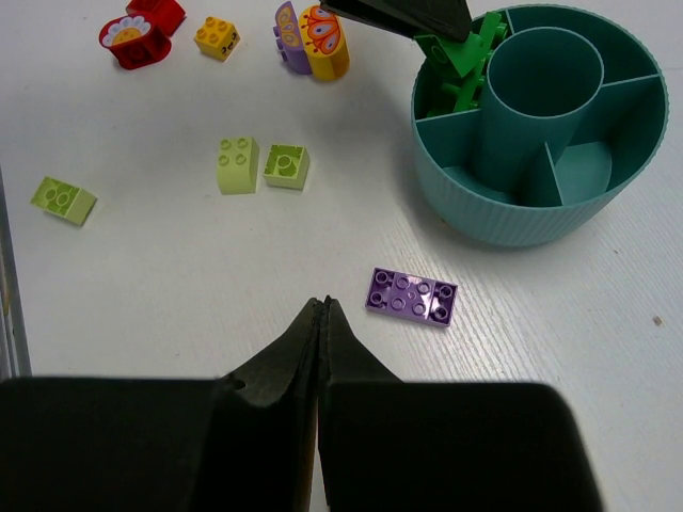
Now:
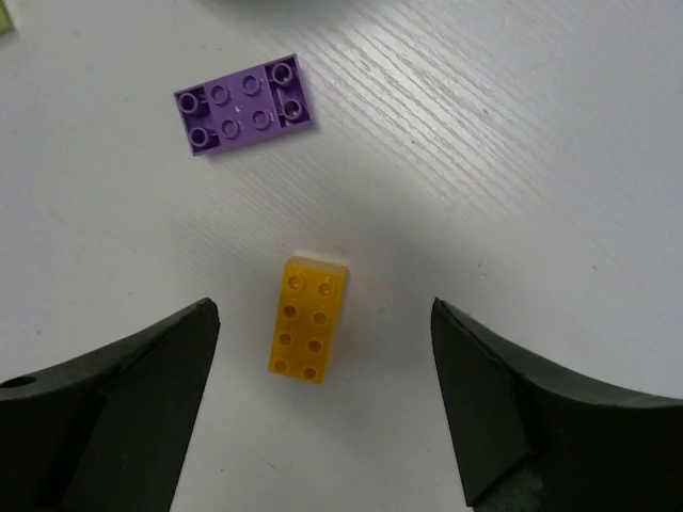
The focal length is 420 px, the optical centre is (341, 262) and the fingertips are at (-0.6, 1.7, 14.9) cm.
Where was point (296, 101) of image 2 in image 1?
[446, 310]
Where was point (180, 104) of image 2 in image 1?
[377, 275]
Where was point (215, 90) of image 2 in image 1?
[400, 279]
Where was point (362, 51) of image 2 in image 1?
[493, 303]
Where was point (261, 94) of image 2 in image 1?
[427, 295]
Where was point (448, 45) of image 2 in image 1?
[548, 327]
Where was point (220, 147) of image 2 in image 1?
[385, 310]
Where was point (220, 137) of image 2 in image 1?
[388, 305]
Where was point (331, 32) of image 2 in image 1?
[480, 283]
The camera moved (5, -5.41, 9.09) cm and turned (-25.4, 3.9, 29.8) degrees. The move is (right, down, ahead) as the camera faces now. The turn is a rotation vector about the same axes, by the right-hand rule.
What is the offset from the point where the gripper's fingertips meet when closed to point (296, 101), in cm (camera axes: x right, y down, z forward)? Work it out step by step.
Same point in image 1: (446, 310)
Lens distortion: small
Without the rotation = (446, 310) rotated by (25.4, -3.9, -29.8) degrees = (384, 71)
Disparity in x = 384 - 296 = 88 px
Pixels from centre = 384 - 341 = 43 px
Depth = (focal length × move right - pixels from centre × move ahead) / disparity = (420 × 5 - 43 × 9.09) / 88 = (2100 - 390.87) / 88 = 1709.13 / 88 = 19.4 cm
Right of the camera = (x - centre x) × depth / focal length = (296 - 341) × 19.4 / 420 = -2.1 cm
Down from the camera = (y - centre y) × depth / focal length = (101 - 262) × 19.4 / 420 = -7.4 cm
Offset = (right, down, depth) - fingertips = (-2.1, -7.4, 19.4) - (-0.6, 1.7, 14.9) = (-1.5, -9.1, 4.5) cm
Is that point where the fingertips would close? no
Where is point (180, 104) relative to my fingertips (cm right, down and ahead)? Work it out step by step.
Same point in image 1: (377, 275)
Lens distortion: small
Without the rotation = (377, 275) rotated by (25.4, -3.9, -29.8) degrees = (302, 73)
Disparity in x = 302 - 180 = 122 px
Pixels from centre = 302 - 341 = -39 px
Depth = (focal length × move right - pixels from centre × move ahead) / disparity = (420 × 5 - (-39) × 9.09) / 122 = (2100 - (-354.51)) / 122 = 2454.51 / 122 = 20.1 cm
Right of the camera = (x - centre x) × depth / focal length = (180 - 341) × 20.1 / 420 = -7.7 cm
Down from the camera = (y - centre y) × depth / focal length = (104 - 262) × 20.1 / 420 = -7.6 cm
Offset = (right, down, depth) - fingertips = (-7.7, -7.6, 20.1) - (-0.6, 1.7, 14.9) = (-7.1, -9.3, 5.2) cm
Is that point where the fingertips would close? no
